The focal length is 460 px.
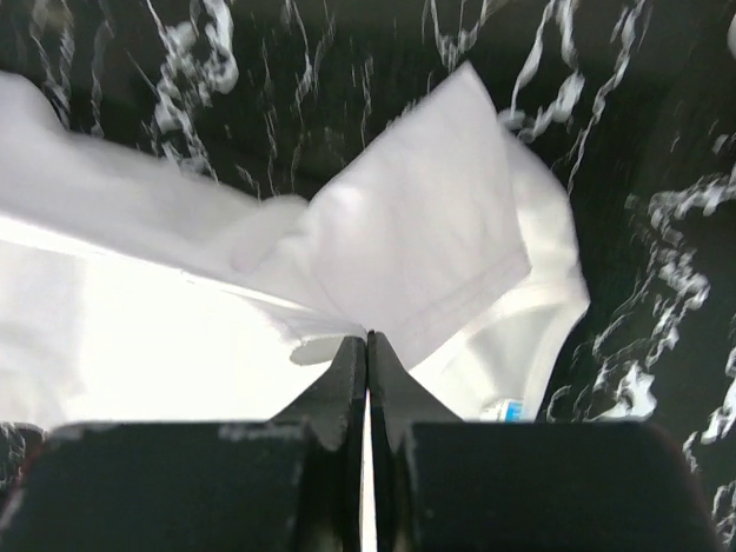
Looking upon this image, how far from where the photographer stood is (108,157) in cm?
33.3

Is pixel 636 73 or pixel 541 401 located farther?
pixel 541 401

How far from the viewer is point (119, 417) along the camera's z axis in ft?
1.342

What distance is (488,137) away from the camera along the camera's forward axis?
0.859 ft

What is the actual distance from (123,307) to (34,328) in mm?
96

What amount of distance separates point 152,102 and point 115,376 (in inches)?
9.09

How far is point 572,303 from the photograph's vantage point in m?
0.284

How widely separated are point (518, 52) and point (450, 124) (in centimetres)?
5.8

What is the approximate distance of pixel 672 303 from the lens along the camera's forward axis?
27.5cm

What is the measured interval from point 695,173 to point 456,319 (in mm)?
160

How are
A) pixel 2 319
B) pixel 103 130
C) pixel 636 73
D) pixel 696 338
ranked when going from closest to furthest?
pixel 636 73 < pixel 696 338 < pixel 103 130 < pixel 2 319

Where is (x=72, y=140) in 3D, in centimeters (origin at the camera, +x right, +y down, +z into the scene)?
(-21.7, -9.9, 33.8)

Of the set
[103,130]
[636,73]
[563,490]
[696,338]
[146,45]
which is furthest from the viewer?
[103,130]

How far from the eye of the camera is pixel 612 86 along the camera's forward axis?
10.00 inches

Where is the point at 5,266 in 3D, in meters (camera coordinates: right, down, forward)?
(-0.308, -0.008, 0.391)

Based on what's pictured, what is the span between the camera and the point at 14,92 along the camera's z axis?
337mm

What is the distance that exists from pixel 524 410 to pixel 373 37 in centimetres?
26.0

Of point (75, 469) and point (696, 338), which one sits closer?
point (75, 469)

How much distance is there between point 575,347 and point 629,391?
46 millimetres

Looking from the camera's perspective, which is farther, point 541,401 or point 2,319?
point 2,319

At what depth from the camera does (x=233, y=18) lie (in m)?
0.295

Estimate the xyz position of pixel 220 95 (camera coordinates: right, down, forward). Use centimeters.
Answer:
(-9.9, -12.1, 31.0)

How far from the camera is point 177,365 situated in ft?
1.248
